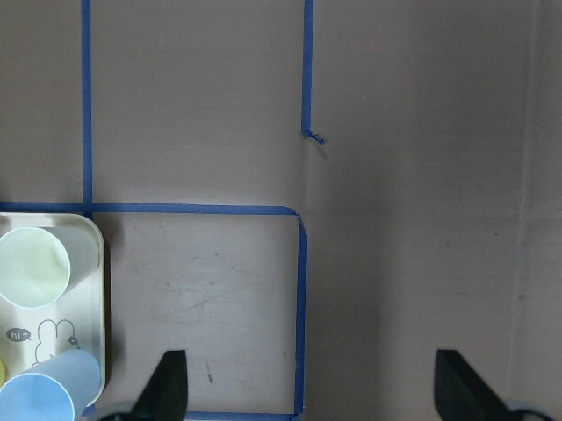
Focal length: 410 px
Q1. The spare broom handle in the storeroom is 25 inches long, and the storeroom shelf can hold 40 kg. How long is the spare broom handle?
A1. The spare broom handle is 25 inches long.

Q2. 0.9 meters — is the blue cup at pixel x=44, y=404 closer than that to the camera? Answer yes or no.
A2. yes

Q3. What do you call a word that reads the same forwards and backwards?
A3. A palindrome

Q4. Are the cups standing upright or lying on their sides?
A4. Lying on their sides

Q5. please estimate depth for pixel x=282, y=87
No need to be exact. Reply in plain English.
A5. I'd say 0.44 meters.

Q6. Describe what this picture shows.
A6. Looking down, a grey-brown surface is marked with strips of blue tape, with a tray of pastel cups at the left and dark gripper fingers at the bottom edge.

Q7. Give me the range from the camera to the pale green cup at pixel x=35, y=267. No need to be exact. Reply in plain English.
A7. About 0.45 meters from the camera.

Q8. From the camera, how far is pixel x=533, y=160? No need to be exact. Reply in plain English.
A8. It's 0.44 meters away.

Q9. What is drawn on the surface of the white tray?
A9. It has a simple line drawing of a rabbit-like character with long ears, next to a small dark speech bubble.

